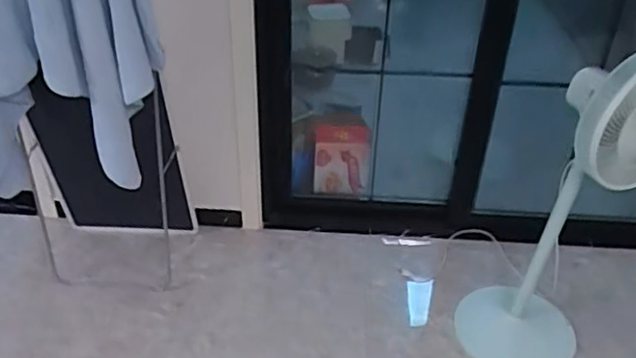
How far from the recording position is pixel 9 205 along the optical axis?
2.33 metres

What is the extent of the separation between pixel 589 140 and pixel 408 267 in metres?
0.81

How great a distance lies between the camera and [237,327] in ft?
6.18

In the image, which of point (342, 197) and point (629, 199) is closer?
point (629, 199)

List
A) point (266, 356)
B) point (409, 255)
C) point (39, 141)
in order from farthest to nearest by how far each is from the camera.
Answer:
point (409, 255) > point (39, 141) > point (266, 356)

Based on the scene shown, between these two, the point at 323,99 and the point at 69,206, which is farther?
the point at 323,99

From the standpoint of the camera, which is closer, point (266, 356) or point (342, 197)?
point (266, 356)

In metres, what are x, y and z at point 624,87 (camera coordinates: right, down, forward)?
(0.657, -0.194, 1.380)

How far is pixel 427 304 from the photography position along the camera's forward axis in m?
2.10

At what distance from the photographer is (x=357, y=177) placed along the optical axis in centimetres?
226.2

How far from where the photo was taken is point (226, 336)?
186.2 cm

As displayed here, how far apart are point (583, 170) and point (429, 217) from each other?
740 millimetres

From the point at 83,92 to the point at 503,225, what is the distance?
1410mm

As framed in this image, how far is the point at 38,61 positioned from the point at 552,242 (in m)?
1.49

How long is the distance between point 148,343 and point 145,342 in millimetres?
12

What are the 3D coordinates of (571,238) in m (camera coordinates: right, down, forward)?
(0.874, 0.206, 2.198)

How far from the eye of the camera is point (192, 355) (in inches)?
71.69

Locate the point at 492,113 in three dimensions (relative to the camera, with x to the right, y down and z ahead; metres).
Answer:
(0.572, -0.212, 2.096)

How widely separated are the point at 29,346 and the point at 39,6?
1047mm

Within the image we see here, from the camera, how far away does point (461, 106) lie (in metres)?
2.14

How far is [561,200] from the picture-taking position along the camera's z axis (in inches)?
68.42

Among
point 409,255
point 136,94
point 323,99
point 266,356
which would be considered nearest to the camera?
point 136,94

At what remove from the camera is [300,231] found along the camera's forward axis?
226.8 cm
